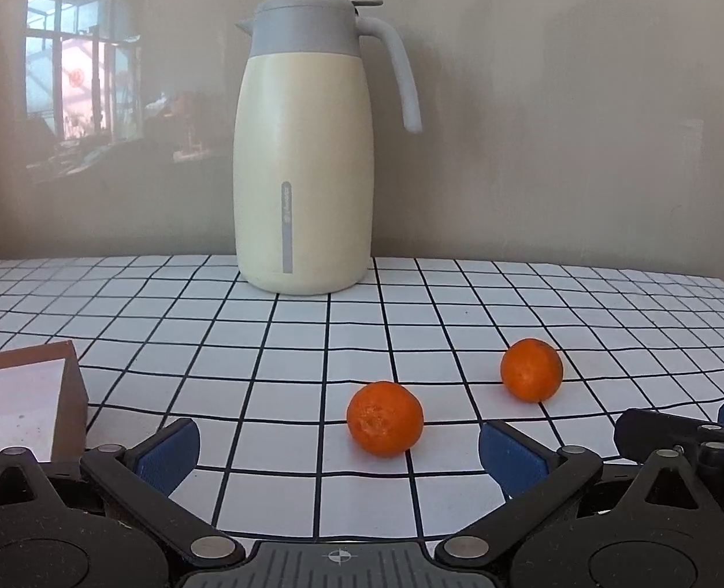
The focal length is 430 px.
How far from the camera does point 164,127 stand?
44.7 cm

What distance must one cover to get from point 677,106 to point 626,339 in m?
0.378

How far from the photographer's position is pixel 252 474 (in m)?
0.197

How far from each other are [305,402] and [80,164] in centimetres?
45.1

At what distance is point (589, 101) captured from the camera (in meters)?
0.445

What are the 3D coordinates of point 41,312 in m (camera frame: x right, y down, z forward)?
(-0.306, 0.013, 0.332)

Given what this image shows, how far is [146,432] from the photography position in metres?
0.216

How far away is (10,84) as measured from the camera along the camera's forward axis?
39.6 cm

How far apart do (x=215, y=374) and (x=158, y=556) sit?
23.2cm

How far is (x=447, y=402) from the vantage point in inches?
10.18

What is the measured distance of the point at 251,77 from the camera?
0.327 meters

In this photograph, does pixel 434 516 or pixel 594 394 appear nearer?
pixel 434 516

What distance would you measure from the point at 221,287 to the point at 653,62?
1.995 ft

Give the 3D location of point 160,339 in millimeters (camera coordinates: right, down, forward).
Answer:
(-155, 34, 307)

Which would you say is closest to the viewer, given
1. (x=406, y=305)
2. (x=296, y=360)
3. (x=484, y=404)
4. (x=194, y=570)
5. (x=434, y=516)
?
(x=194, y=570)

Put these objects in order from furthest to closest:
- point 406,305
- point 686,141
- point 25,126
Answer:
1. point 686,141
2. point 25,126
3. point 406,305

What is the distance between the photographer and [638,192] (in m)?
0.490

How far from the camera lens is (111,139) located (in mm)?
447

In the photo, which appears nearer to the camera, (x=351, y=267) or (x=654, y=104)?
(x=351, y=267)

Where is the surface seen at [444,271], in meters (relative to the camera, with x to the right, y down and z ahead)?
(0.088, -0.024, 0.455)

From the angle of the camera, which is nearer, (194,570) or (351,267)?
(194,570)

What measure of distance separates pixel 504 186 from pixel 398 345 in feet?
0.913

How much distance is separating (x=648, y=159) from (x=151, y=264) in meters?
0.644
